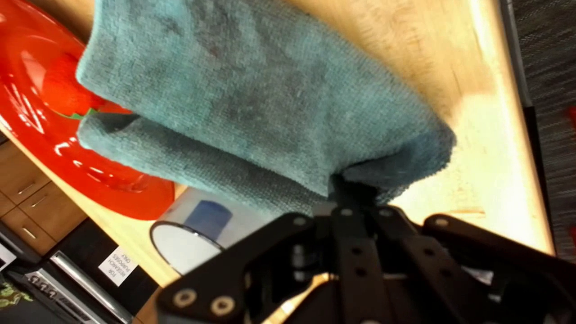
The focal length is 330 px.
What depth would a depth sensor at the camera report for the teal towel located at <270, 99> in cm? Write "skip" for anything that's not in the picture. 17.4 cm
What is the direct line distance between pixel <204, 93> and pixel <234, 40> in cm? 3.2 cm
